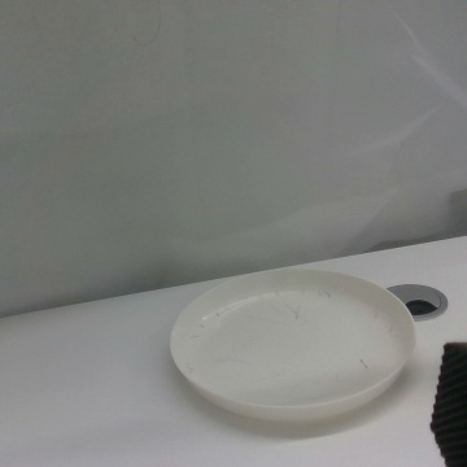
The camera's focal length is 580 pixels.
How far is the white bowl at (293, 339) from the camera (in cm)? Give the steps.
Real size ~ 17.6 cm
Edges: (170, 345), (413, 345)
Size in pixels = 413 - 170 = 243 px
Depth = focal length * real size / size in pixels = 580 * 17.6 / 243 = 42.0 cm
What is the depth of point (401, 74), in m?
0.558
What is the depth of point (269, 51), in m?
0.526
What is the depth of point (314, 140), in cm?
57.0
